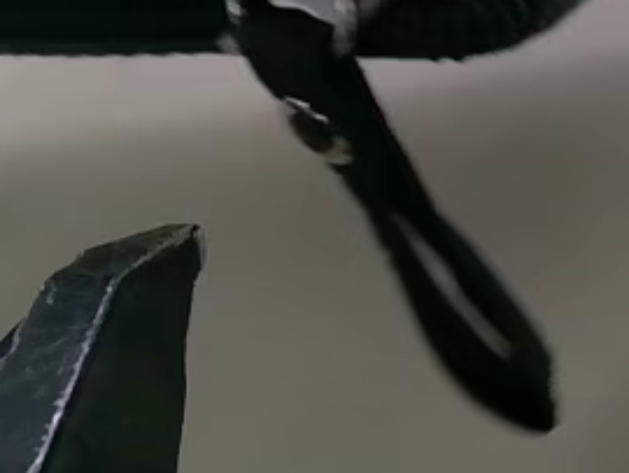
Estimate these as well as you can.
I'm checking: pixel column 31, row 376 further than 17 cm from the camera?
nope
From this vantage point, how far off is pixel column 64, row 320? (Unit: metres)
0.074 m
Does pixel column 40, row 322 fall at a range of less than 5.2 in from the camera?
yep
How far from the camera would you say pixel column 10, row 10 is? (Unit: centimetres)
11.4 cm
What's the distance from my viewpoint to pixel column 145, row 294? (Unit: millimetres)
84 mm
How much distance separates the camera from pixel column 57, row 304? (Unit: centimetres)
7.6 cm
